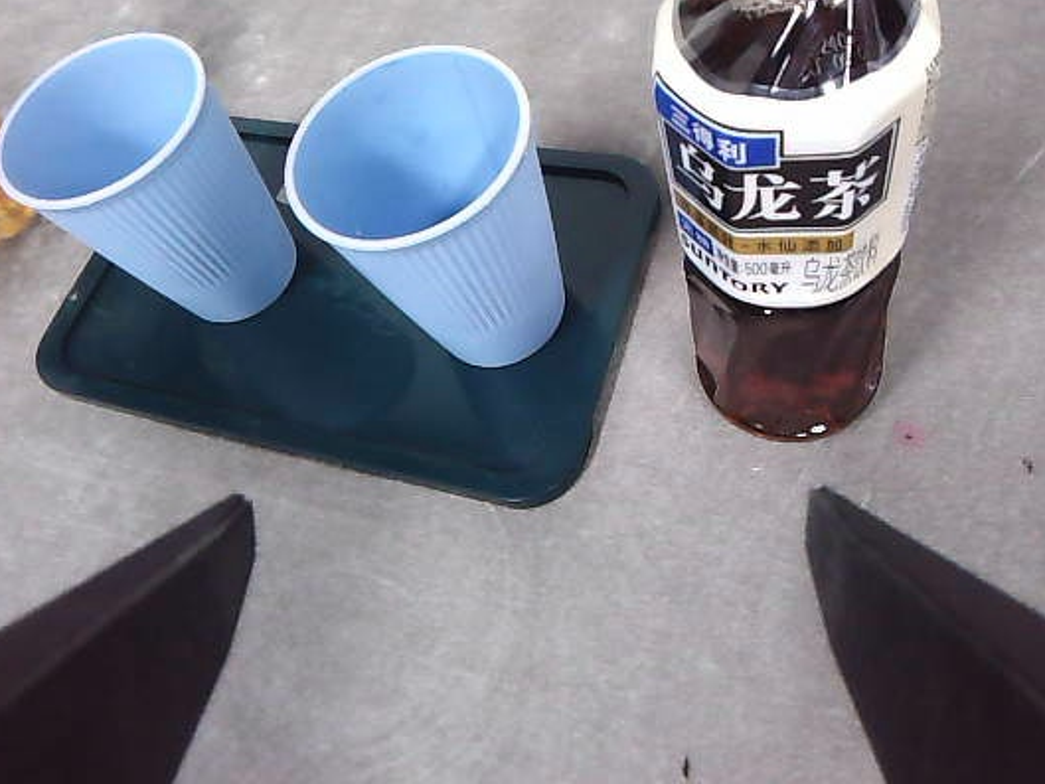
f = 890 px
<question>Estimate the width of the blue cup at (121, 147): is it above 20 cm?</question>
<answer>Nope</answer>
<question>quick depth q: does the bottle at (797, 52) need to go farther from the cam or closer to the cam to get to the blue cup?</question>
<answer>Farther</answer>
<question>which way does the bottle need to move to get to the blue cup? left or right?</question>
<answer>Left</answer>
